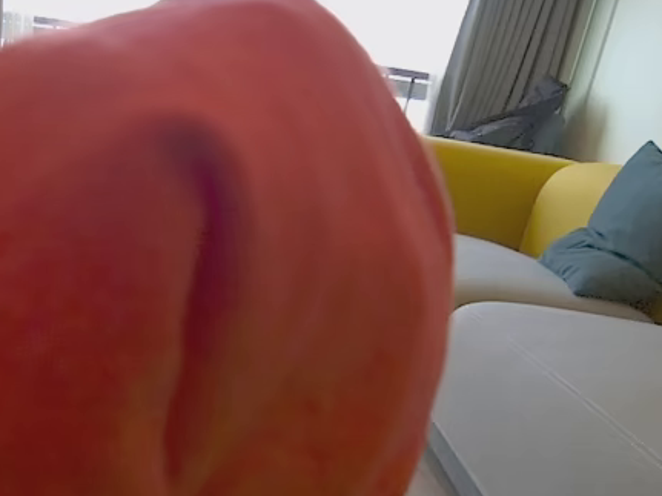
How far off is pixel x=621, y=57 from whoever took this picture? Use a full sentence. The image puts pixel x=621, y=57 at a depth of 3.15 m.
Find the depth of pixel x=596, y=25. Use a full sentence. Relative to the camera, pixel x=596, y=25 sits at a depth of 3.42 m.
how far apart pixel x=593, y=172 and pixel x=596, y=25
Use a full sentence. The distance separating pixel x=593, y=172 and pixel x=596, y=25 is roughly 1.20 m.
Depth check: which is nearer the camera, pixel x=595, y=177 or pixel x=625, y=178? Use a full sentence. Depth-wise, of pixel x=595, y=177 and pixel x=625, y=178, the nearer is pixel x=625, y=178.
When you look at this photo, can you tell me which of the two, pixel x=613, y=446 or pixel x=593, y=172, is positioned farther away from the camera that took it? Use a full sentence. Between pixel x=613, y=446 and pixel x=593, y=172, the more distant from the lens is pixel x=593, y=172.
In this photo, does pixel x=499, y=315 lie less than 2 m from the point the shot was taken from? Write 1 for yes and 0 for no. 1
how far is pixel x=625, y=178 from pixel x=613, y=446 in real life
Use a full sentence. As the crow flies, pixel x=613, y=446 to pixel x=625, y=178 is 1.13 m.
